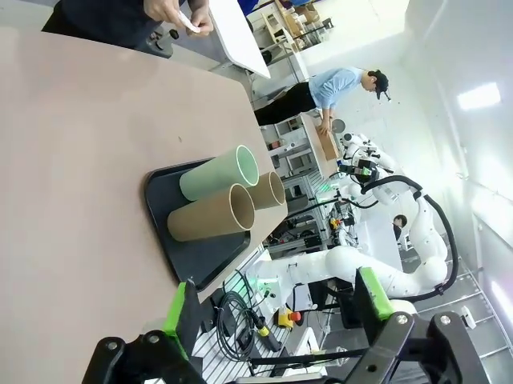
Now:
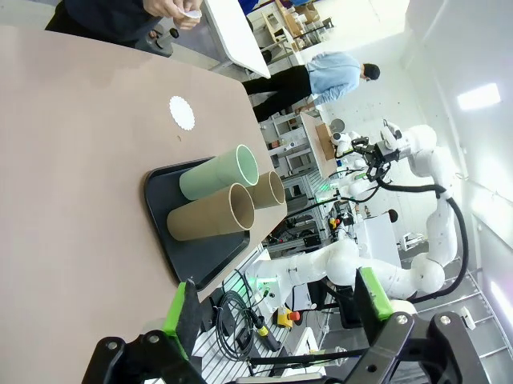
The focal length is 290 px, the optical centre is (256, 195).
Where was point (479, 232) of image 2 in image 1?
[480, 231]
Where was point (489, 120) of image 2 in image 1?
[489, 119]
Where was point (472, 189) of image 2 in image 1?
[473, 188]
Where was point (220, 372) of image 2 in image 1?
[221, 372]
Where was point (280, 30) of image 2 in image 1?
[280, 31]
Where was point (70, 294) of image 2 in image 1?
[71, 294]
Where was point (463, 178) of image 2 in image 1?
[464, 178]
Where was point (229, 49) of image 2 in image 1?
[229, 50]
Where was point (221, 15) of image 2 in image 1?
[221, 16]
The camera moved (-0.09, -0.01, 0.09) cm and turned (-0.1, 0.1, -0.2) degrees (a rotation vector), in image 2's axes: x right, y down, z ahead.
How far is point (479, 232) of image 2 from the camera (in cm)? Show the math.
Match in image 1: (480, 231)
Lens distortion: too large to triangulate
Depth ≈ 366.9 cm
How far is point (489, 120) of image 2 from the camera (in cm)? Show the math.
Match in image 1: (489, 119)
Lens distortion: too large to triangulate
Depth ≈ 266.5 cm
